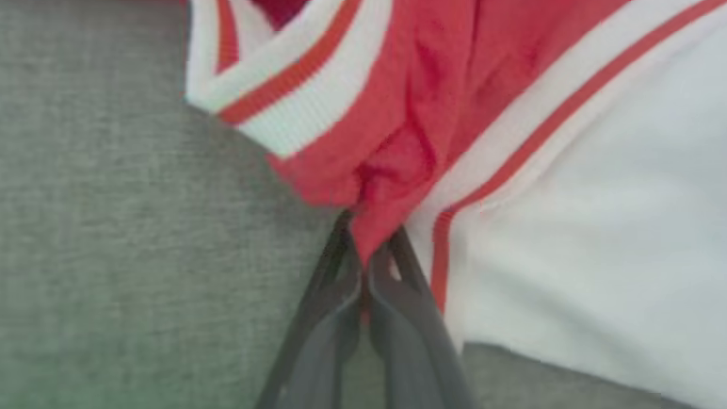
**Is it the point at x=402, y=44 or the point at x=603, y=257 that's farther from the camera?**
point at x=603, y=257

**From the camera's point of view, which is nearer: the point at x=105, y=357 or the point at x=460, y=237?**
point at x=105, y=357

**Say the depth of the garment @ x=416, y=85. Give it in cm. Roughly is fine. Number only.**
10

